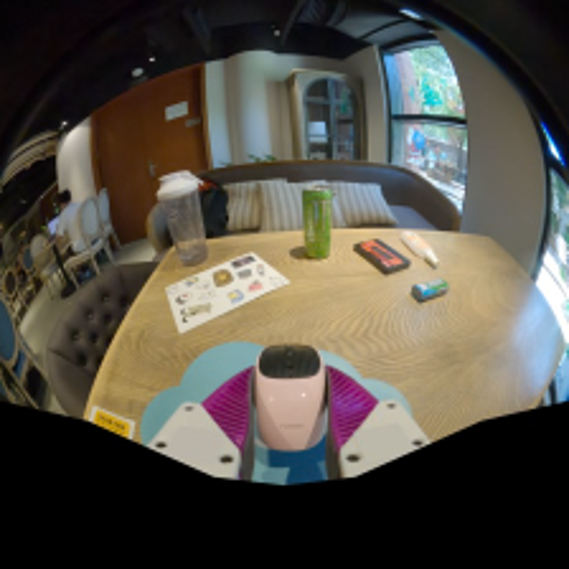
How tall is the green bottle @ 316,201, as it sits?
around 6 inches

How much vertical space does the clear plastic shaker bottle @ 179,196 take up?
around 8 inches

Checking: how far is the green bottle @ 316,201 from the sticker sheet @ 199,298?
around 11 inches

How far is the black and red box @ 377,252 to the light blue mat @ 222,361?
around 15 inches

